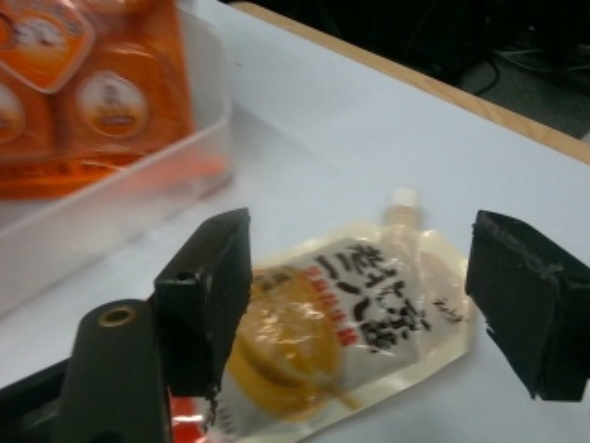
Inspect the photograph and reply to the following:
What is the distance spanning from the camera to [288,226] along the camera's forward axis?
0.243 metres

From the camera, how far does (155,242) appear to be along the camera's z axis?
24.1cm

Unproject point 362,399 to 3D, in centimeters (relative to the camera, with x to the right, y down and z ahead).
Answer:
(2.8, 7.4, 16.5)

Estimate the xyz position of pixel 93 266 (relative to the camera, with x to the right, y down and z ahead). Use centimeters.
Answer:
(-11.3, 2.5, 23.2)

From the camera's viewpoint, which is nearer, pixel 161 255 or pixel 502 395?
pixel 502 395

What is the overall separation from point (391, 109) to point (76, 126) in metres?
0.224

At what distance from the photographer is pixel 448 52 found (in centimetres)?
142.2

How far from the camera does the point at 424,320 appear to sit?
0.608ft

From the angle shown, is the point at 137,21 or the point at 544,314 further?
the point at 137,21

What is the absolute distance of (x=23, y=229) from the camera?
0.613 ft

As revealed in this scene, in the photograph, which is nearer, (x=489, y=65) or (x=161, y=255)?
(x=161, y=255)

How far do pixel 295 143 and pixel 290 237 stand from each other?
92 mm

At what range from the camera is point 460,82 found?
1.560m

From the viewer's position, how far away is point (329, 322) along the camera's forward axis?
17.9 centimetres

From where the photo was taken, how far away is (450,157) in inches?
10.89

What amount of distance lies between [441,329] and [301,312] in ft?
0.210

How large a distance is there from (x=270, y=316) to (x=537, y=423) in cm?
12.1
